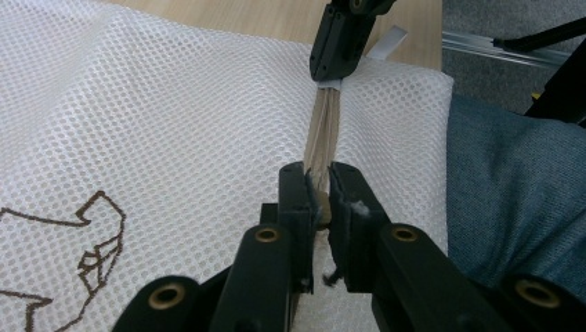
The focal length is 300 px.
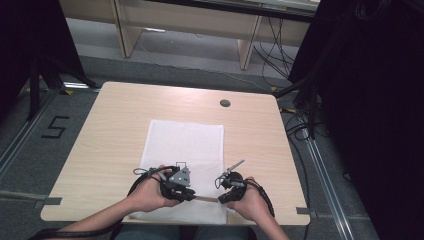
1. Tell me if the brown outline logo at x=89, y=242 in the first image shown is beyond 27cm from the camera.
no
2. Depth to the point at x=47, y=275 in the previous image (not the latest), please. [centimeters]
roughly 12.9cm
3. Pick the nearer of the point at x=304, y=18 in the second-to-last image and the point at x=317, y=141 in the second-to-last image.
the point at x=317, y=141 in the second-to-last image
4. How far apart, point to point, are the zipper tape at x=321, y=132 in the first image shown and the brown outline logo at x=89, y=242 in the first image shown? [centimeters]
roughly 12.6cm
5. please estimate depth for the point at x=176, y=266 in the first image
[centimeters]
roughly 13.4cm
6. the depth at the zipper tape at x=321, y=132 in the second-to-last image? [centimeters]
roughly 16.6cm
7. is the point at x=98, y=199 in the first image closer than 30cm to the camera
yes
